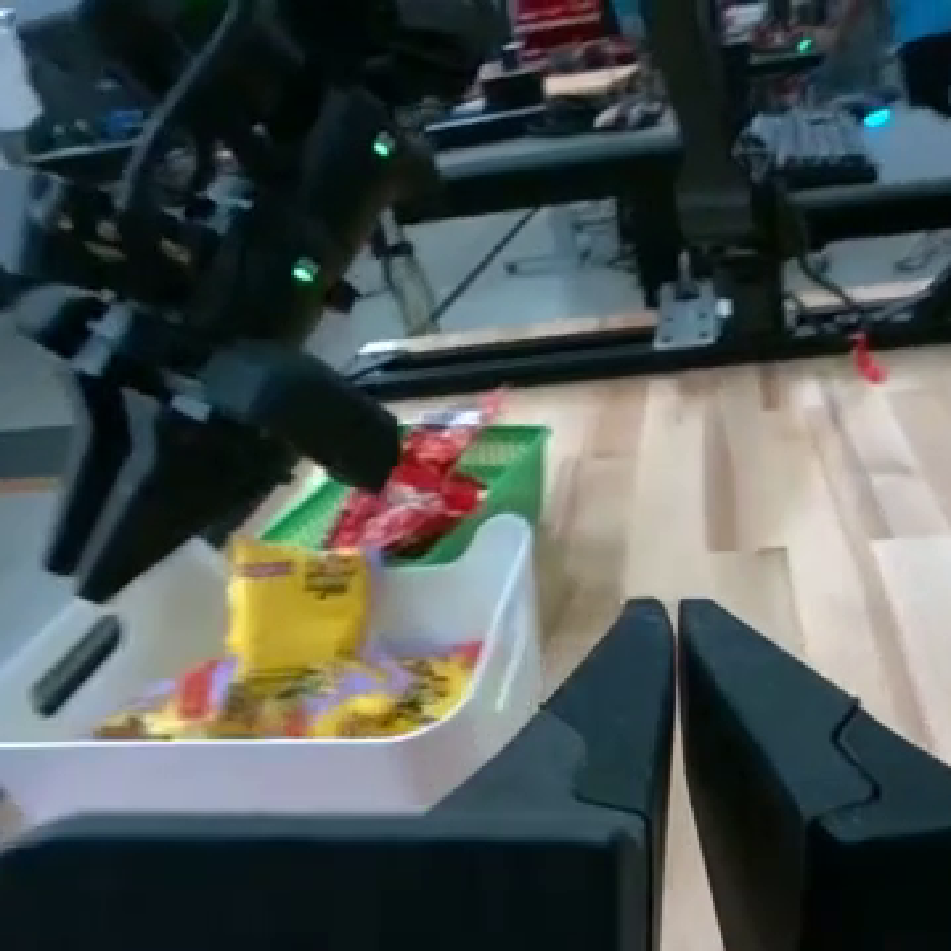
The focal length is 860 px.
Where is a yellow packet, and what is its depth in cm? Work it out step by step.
Pixel: (298, 586)
Endpoints: (231, 610), (366, 610)
Apparent span = 366 − 231 = 135 px
Actual span ≈ 5.7 cm
Depth = focal length × actual span ÷ apparent span = 860 × 5.7 ÷ 135 = 36.3 cm
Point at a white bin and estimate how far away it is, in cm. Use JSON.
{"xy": [62, 772], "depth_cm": 28.9}
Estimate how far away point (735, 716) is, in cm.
7.6
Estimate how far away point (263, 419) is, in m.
0.251
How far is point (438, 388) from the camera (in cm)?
76.0
